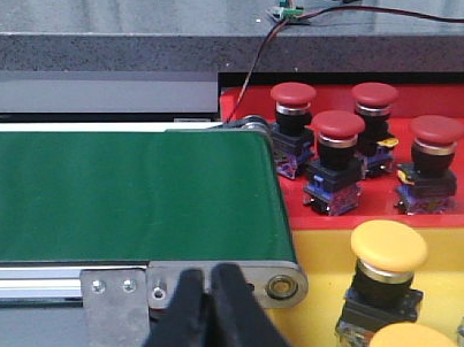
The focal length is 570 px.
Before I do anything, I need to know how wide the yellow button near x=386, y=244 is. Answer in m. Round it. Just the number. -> 0.04
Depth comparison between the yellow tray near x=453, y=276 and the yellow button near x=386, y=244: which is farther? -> yellow tray
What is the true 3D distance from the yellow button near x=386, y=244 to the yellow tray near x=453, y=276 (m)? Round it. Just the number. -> 0.12
